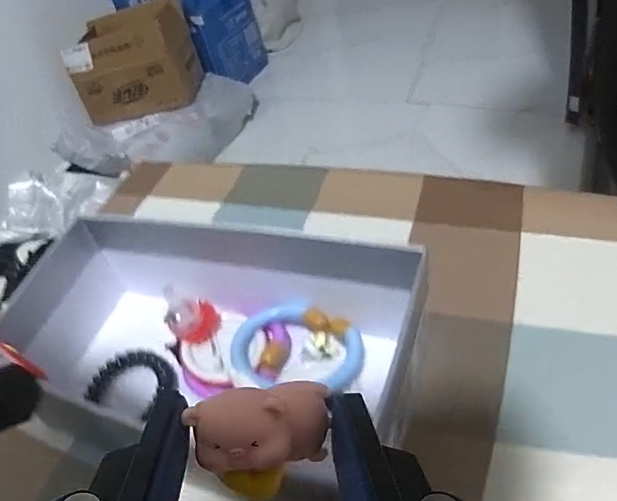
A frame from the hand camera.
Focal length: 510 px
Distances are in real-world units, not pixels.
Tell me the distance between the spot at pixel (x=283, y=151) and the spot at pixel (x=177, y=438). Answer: About 105.0 centimeters.
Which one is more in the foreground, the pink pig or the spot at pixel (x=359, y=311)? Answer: The pink pig.
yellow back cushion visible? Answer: No.
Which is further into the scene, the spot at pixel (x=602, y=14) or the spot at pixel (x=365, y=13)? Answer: The spot at pixel (x=365, y=13).
